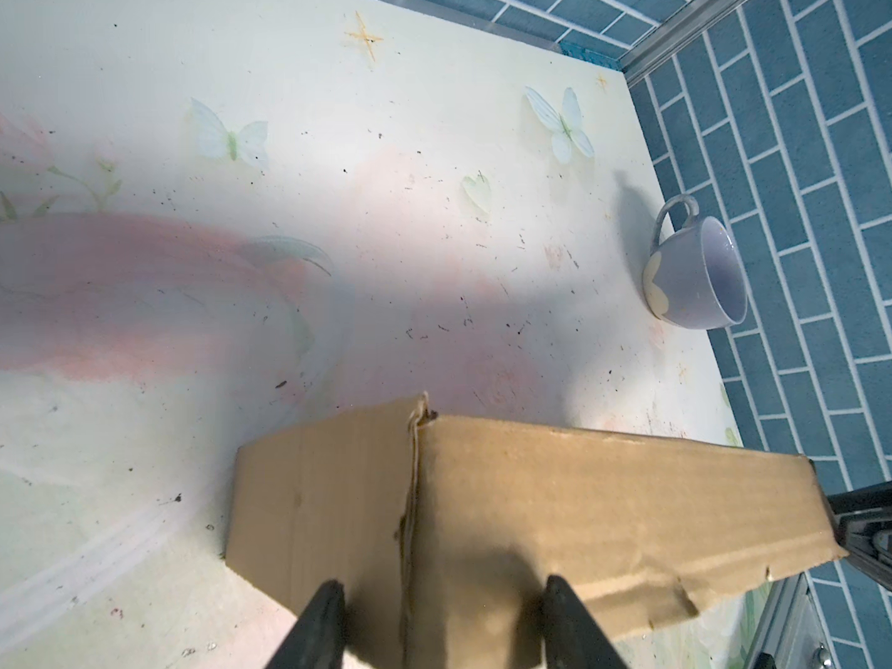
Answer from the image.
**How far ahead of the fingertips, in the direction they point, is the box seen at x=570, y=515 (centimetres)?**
about 1.8 cm

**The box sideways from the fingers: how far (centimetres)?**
3.5 cm to the right

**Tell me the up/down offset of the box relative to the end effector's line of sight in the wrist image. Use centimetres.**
0.5 cm up

